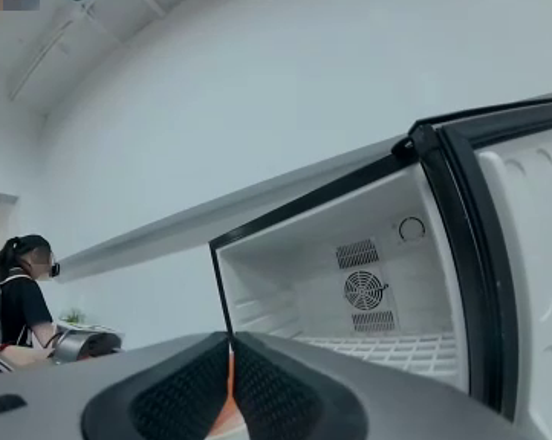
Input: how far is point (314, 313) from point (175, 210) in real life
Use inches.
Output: Best guess: 30.8 in.
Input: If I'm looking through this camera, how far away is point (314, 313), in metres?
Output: Approximately 0.552 m.
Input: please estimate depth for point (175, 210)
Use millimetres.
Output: 1013 mm.
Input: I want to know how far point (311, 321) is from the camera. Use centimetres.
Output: It's roughly 55.7 cm from the lens.
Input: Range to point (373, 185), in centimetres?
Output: Close to 25.6 cm.
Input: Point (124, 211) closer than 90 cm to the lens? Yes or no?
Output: No.
